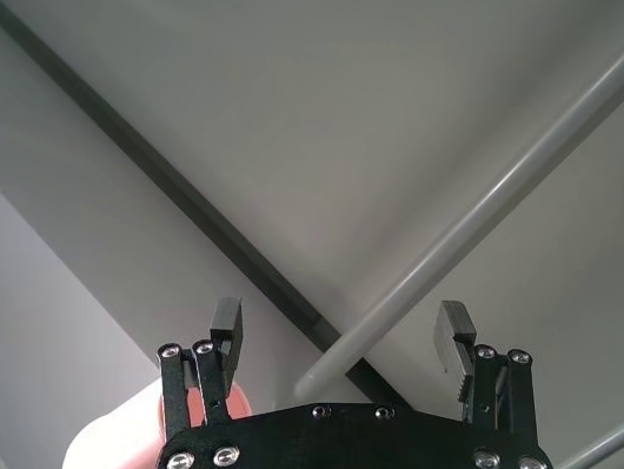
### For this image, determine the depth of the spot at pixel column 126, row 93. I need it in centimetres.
110.9 cm.

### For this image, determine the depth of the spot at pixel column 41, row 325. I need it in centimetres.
81.7 cm.

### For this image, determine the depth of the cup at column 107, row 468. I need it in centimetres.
20.4 cm.

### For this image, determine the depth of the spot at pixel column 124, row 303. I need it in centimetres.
77.3 cm.

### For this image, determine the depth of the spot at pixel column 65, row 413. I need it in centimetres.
84.4 cm.

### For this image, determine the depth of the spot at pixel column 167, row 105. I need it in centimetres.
106.6 cm.

